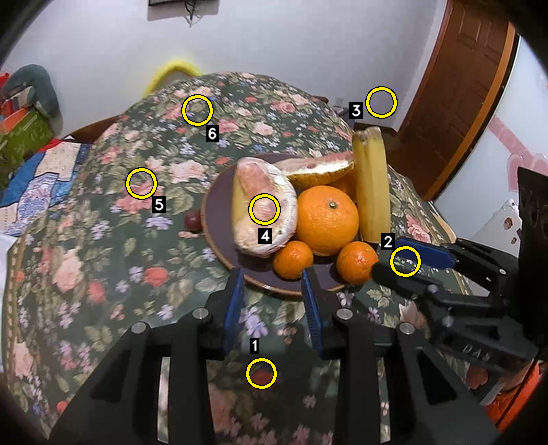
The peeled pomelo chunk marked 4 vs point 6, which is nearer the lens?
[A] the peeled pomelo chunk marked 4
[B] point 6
[A] the peeled pomelo chunk marked 4
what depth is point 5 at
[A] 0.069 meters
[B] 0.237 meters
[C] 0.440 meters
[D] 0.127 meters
[B] 0.237 meters
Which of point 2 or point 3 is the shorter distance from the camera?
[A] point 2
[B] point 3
[A] point 2
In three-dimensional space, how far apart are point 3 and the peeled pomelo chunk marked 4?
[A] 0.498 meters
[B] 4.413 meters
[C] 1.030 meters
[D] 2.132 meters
[D] 2.132 meters
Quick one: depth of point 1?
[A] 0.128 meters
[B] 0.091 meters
[A] 0.128 meters
